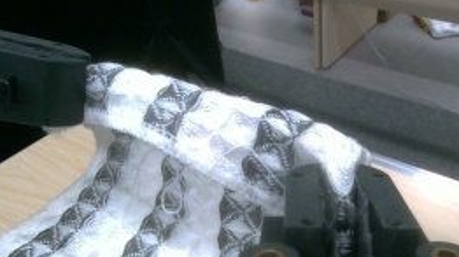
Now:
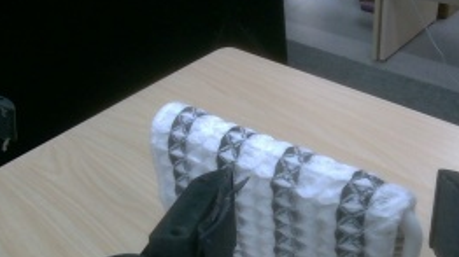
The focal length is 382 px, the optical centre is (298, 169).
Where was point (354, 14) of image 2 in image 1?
[295, 19]
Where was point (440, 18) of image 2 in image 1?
[380, 21]
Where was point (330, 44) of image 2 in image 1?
[271, 52]
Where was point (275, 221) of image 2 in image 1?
out of view
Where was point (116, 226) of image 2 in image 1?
out of view
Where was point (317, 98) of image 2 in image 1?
hidden
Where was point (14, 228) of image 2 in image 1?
out of view
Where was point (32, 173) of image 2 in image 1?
out of view
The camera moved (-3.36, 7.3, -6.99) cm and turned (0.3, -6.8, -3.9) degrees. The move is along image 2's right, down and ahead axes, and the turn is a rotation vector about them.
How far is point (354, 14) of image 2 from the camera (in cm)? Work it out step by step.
Same point in image 1: (295, 19)
Lens distortion: small
Corrected for the turn = (295, 19) rotated by (-0.3, 6.8, 3.9) degrees = (351, 22)
Shift in y = 22 - 14 = 8 px, too small to triangulate
Depth by eye ≈ 221.0 cm
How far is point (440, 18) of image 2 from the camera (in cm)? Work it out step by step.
Same point in image 1: (380, 21)
Lens distortion: small
Corrected for the turn = (380, 21) rotated by (-0.3, 6.8, 3.9) degrees = (439, 26)
Shift in y = 26 - 18 = 8 px, too small to triangulate
Depth by eye ≈ 207.0 cm
